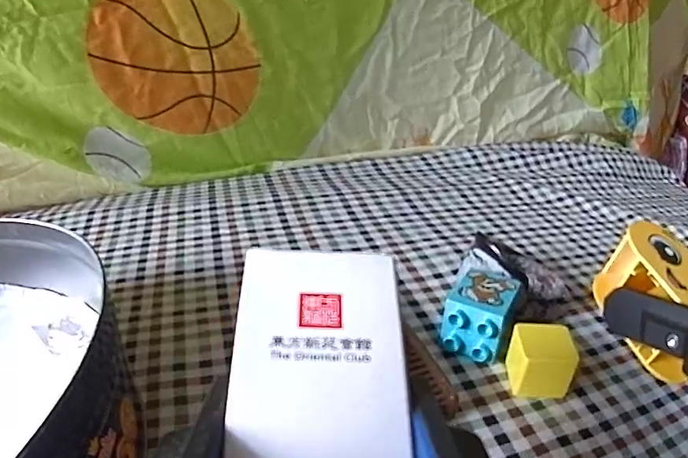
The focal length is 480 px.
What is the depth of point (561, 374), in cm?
20.2
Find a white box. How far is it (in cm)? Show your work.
Location: (318, 433)
Edges: (227, 399), (409, 407)
Apparent span = √((409 - 227)² + (407 - 399)²) = 182 px
Actual span ≈ 4.0 cm
Distance = focal length × actual span / apparent span = 480 × 4.0 / 182 = 10.5 cm
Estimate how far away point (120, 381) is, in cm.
17.2
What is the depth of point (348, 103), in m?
0.465
